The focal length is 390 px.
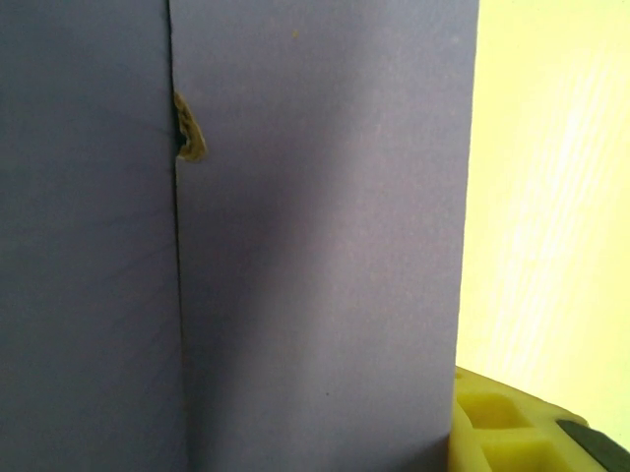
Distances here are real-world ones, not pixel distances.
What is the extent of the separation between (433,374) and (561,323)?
0.128 m

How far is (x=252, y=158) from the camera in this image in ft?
0.177

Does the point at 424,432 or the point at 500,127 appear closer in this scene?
the point at 424,432

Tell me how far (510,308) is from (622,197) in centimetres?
6.1

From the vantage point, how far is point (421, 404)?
6.0 cm

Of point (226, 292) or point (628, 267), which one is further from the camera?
point (628, 267)

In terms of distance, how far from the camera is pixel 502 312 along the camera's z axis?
158 mm

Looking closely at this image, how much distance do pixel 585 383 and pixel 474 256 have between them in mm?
69

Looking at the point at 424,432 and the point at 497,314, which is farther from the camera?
the point at 497,314

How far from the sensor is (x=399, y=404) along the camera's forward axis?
0.061 meters

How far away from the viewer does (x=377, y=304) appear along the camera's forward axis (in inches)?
2.30

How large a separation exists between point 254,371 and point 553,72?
6.36 inches

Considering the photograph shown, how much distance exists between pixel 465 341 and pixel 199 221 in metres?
0.140

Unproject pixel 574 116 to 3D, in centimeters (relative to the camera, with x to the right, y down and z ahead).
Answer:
(10.3, -4.7, 15.0)

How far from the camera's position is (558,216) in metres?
0.153

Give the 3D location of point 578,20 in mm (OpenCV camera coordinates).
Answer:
(103, -83, 147)

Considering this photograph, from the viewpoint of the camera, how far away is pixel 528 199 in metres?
0.154

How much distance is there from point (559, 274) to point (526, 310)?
0.064 ft

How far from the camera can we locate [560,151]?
15.1 centimetres

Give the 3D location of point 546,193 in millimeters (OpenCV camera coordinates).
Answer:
(94, -17, 153)

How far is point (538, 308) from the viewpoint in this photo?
6.16 inches
